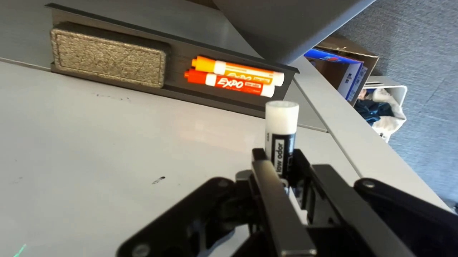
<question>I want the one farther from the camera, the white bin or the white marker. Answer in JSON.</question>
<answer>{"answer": "white bin"}</answer>
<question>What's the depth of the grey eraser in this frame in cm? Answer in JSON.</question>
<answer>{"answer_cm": 30.7}</answer>
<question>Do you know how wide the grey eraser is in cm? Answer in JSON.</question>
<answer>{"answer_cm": 5.6}</answer>
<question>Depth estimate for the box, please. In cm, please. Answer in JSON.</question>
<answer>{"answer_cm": 111.9}</answer>
